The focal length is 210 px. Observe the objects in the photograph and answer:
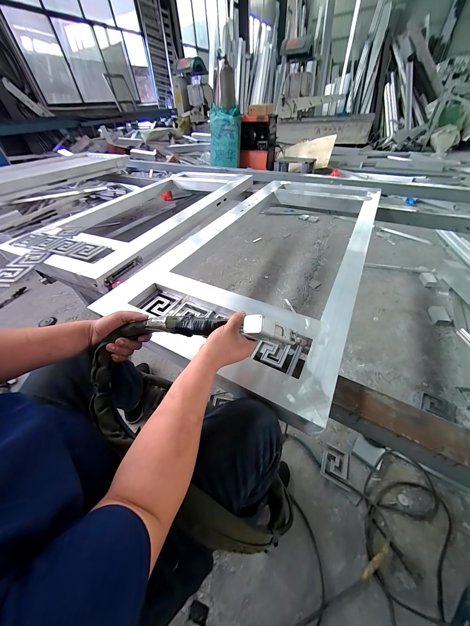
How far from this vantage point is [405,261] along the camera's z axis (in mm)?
1746

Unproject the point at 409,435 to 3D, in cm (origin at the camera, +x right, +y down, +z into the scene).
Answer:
(34.9, 24.7, 41.2)

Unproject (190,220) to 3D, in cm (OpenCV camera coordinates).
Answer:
(-24.9, -51.3, 114.1)

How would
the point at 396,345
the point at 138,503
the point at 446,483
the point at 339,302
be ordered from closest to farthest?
the point at 138,503
the point at 339,302
the point at 446,483
the point at 396,345

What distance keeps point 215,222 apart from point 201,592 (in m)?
1.345

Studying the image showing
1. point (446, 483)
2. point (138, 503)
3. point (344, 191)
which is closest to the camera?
point (138, 503)

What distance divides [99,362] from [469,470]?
723 mm

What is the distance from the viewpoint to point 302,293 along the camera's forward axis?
143.1cm

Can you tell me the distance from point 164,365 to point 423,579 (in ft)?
3.659

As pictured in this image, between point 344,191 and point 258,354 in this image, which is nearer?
point 258,354

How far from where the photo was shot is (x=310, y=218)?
2320 mm

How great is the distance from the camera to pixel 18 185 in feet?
5.939

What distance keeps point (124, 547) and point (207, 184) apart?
1992mm

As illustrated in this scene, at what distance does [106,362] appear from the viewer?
16.11 inches

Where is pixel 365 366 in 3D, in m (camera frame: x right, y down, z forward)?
(0.639, 0.263, 1.005)

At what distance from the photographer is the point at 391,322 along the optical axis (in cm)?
120.8

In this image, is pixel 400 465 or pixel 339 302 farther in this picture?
pixel 400 465

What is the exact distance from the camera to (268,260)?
172.2 centimetres

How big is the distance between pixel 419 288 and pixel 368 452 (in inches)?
48.09

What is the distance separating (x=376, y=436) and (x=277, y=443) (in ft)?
0.827

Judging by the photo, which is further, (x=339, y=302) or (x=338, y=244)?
(x=338, y=244)

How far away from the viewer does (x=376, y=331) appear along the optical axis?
1.178 meters

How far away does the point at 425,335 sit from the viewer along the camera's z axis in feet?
3.734
